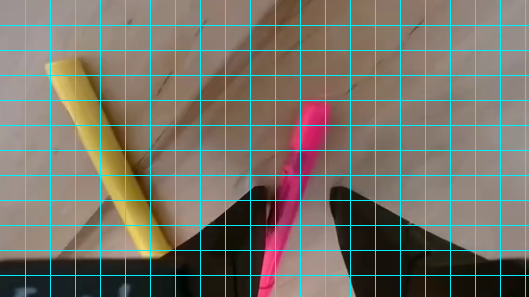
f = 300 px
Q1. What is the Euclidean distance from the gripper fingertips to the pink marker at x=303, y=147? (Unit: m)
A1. 0.025

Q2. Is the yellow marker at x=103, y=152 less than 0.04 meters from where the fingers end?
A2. Nope

